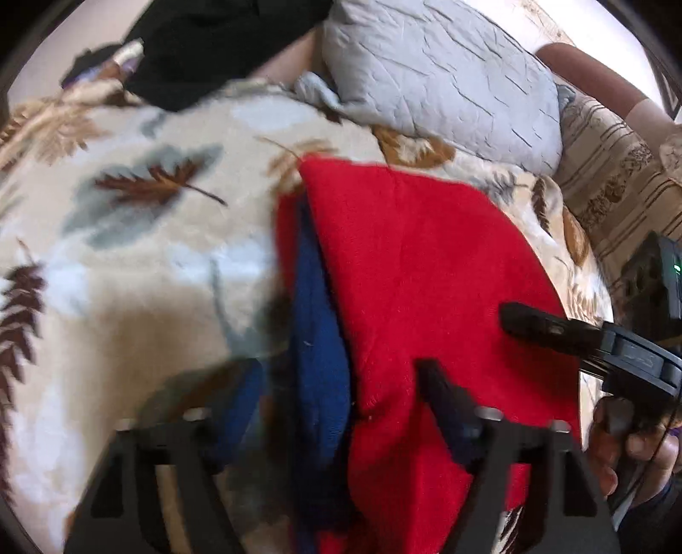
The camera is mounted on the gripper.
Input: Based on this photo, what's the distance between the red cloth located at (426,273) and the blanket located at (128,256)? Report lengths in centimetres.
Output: 18.4 centimetres
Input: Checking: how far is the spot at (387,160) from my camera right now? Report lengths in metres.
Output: 0.263 metres
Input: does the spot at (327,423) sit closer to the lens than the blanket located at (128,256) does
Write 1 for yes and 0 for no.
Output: 1
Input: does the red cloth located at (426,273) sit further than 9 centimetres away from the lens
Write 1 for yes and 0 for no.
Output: 1
